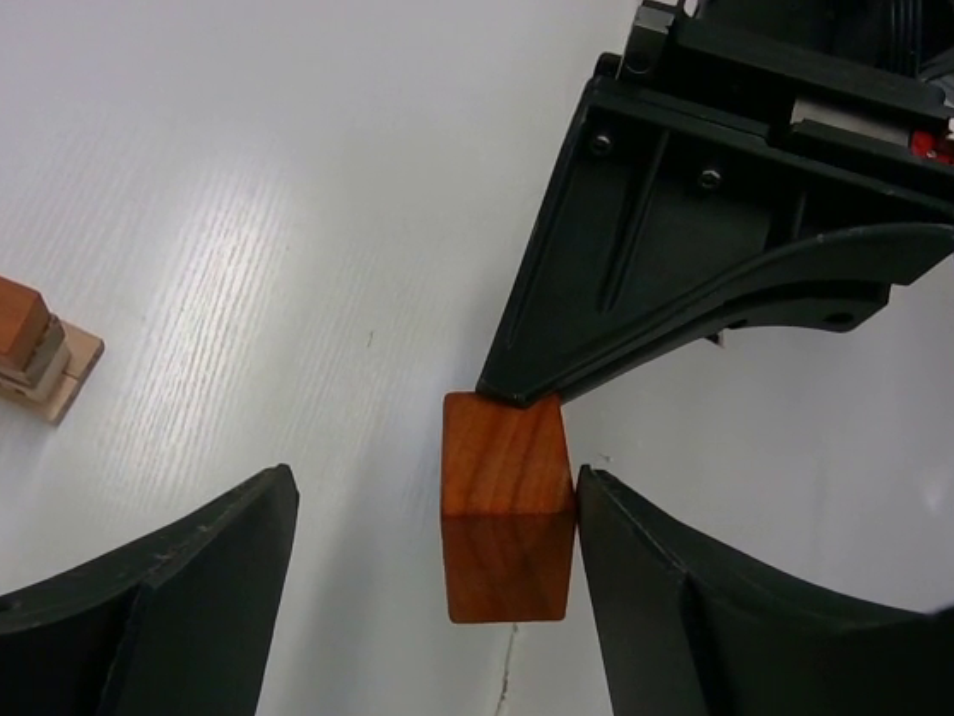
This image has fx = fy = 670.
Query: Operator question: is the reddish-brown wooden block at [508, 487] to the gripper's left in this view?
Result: no
